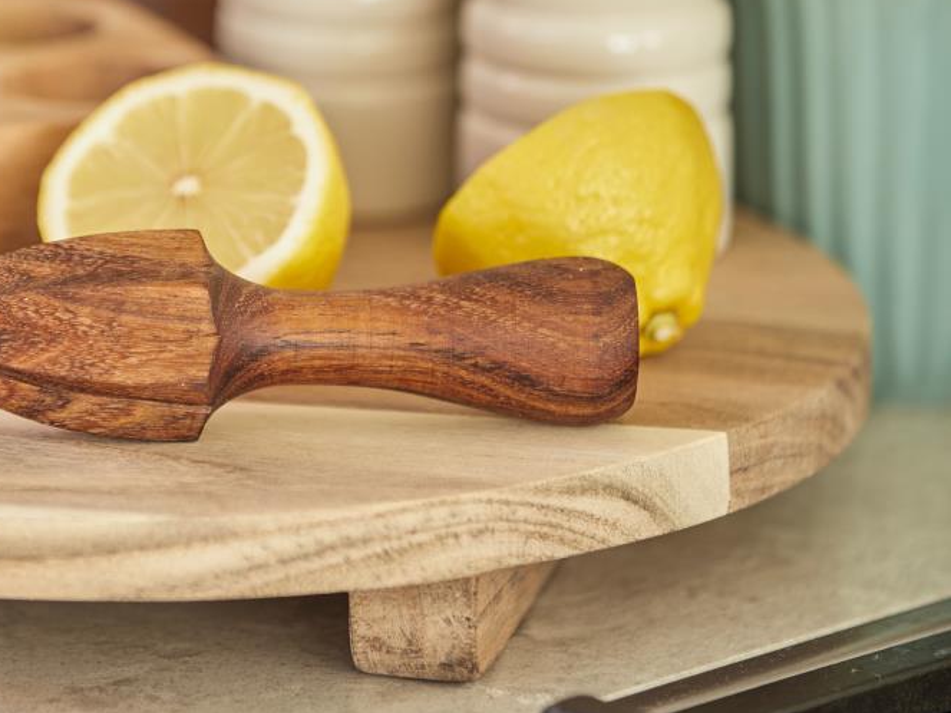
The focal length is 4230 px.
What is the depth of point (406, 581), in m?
0.757
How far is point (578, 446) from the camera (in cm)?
78.0
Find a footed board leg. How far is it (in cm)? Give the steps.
Location: (441, 623)
Edge pixels: (353, 649), (550, 574)
Span in the image = sqrt((550 - 353)**2 + (649 - 574)**2) = 211 px
Real span ~ 3.8 cm
Distance from the camera = focal length * real span / span in the image = 4230 * 3.8 / 211 = 76.2 cm
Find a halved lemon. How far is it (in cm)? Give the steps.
Location: (208, 172)
Edge pixels: (59, 149), (349, 197)
Span in the image = sqrt((349 - 59)**2 + (197 - 149)**2) = 294 px
Real span ~ 5.9 cm
Distance from the camera = focal length * real span / span in the image = 4230 * 5.9 / 294 = 84.9 cm
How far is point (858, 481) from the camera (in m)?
0.888
